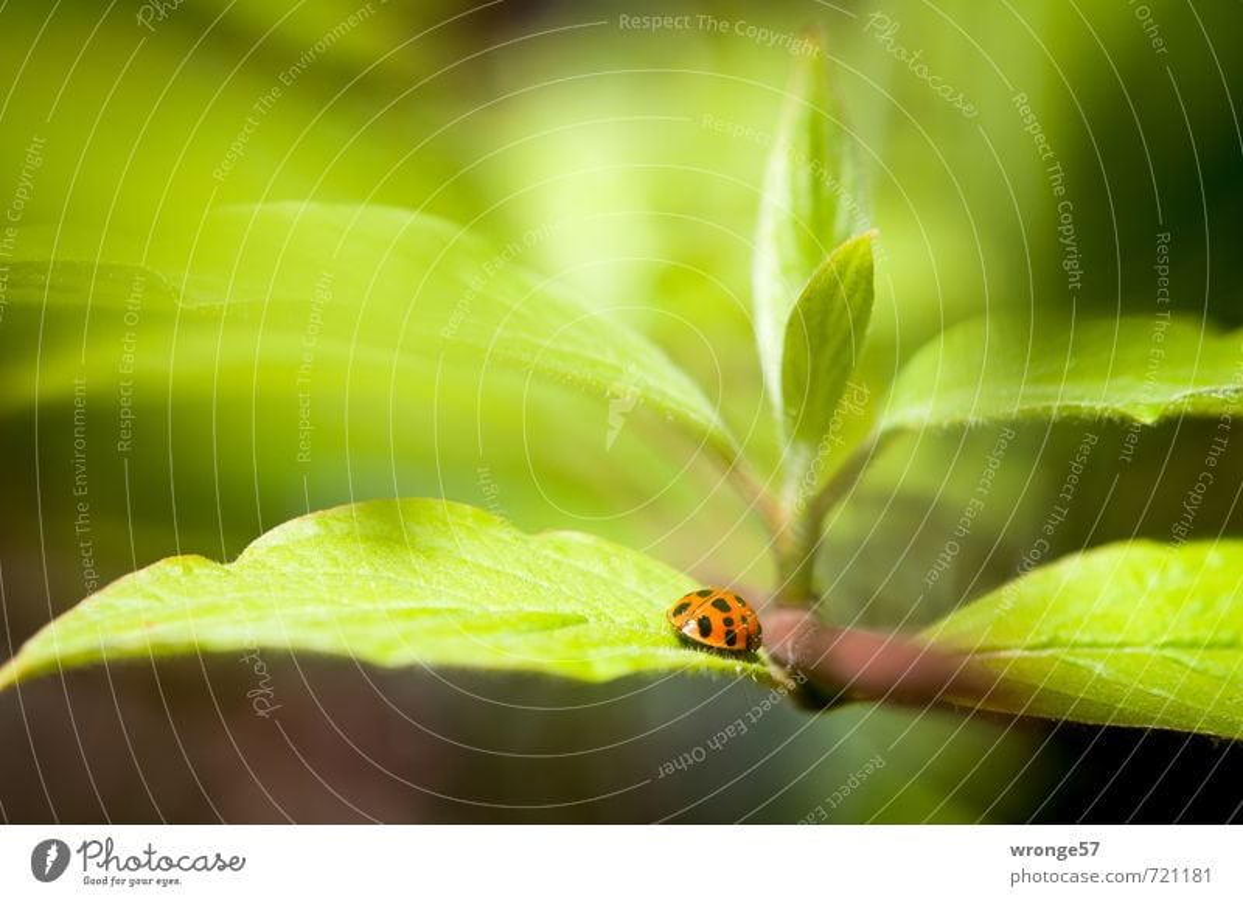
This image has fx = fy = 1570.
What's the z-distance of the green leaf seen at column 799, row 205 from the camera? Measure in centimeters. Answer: 10.7
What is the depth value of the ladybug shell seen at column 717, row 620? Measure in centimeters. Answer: 9.7
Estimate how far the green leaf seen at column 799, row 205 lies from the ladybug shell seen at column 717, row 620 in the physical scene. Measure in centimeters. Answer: 2.9
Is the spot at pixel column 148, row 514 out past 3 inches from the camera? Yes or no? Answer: yes
